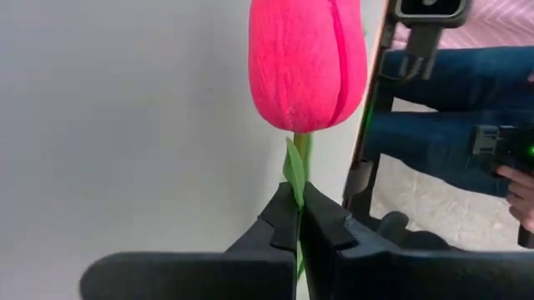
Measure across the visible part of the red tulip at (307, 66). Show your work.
Actual size ≈ 4.0 cm
Opposite edges: (249, 66), (365, 66)
Apparent size = 365 - 249 = 116 px
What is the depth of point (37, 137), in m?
0.08
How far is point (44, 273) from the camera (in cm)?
9.2
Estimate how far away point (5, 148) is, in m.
0.08
